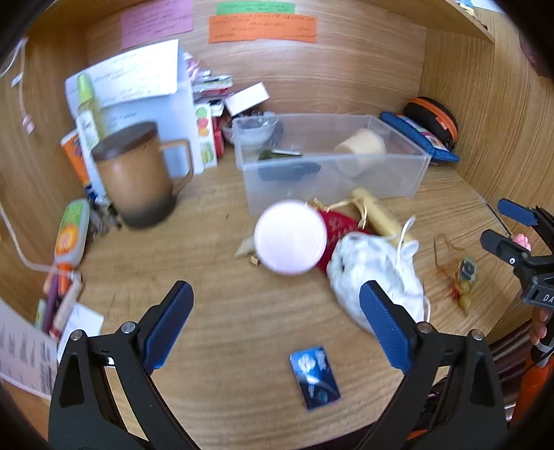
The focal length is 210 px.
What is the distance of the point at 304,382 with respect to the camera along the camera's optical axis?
0.12m

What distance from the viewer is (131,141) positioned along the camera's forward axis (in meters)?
0.16

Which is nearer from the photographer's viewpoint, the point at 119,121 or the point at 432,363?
the point at 432,363

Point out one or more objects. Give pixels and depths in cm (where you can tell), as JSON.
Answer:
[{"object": "small blue box", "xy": [315, 377], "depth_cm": 12.2}, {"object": "lidded brown mug", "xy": [133, 173], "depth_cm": 18.3}, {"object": "red pouch", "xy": [341, 223], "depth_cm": 21.5}, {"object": "round pink case", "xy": [290, 237], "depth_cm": 17.2}, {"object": "clear plastic bin", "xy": [332, 180]}, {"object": "white drawstring bag", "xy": [376, 273], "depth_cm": 14.8}]

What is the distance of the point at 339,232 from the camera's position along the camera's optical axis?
0.21 metres

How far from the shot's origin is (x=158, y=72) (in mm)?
172

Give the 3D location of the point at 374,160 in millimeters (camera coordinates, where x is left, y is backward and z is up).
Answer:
(-113, -220, 74)

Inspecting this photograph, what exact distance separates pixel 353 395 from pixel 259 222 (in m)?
0.16

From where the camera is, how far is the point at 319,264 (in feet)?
0.66

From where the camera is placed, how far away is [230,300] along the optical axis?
0.18m

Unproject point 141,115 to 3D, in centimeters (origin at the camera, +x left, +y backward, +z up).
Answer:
(20.0, -23.8, 16.2)

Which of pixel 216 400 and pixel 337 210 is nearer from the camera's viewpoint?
pixel 216 400

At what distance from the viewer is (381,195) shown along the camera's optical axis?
0.27 m

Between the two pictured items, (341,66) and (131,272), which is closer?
(131,272)

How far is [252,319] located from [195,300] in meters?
0.06

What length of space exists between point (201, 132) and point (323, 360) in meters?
0.33

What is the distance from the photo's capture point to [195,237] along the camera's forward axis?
228 mm

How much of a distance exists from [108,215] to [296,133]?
334mm
